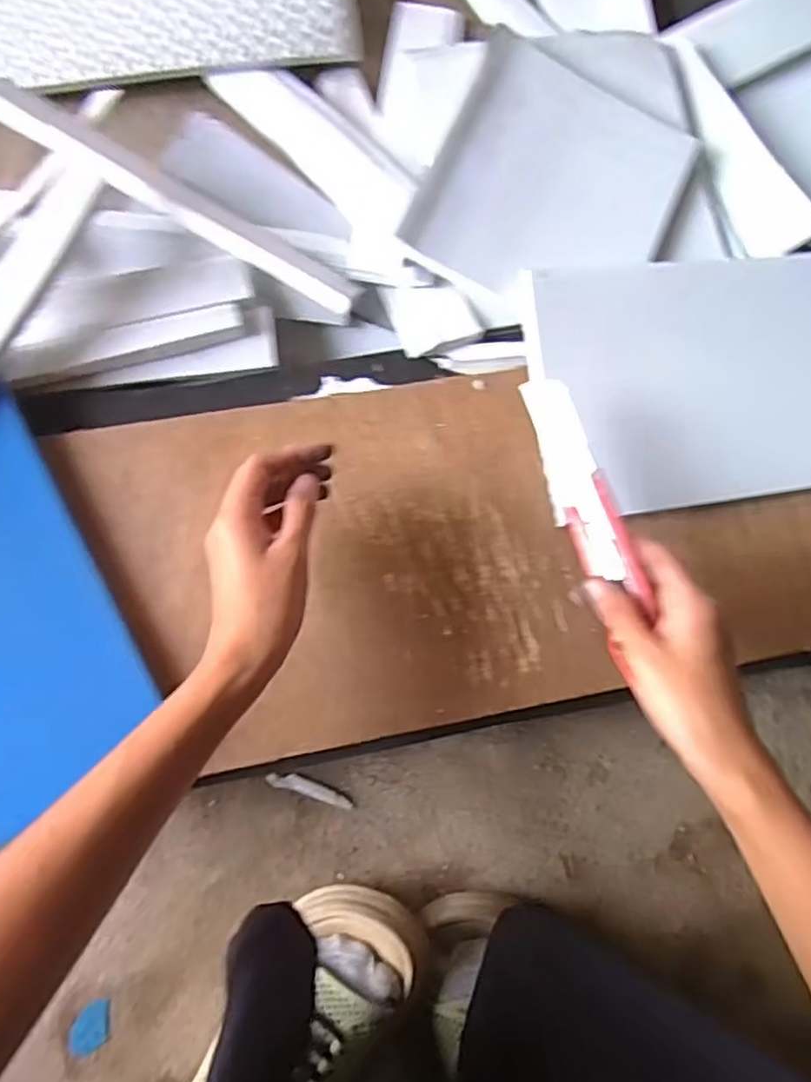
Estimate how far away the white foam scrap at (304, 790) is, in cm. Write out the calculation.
Opposite edges: (265, 776), (354, 805)
True size ≈ 6.9 cm
Size in the image = √((354 − 265)² + (805 − 776)²) = 94 px
Focal length ≈ 690 px
Depth = focal length × true size ÷ size in the image = 690 × 6.9 ÷ 94 = 50.6 cm
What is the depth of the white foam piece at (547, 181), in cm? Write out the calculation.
Opposite edges: (576, 72), (469, 292)
True size ≈ 17.2 cm
Size in the image = √((576 − 469)² + (292 − 72)²) = 245 px
Depth = focal length × true size ÷ size in the image = 690 × 17.2 ÷ 245 = 48.4 cm
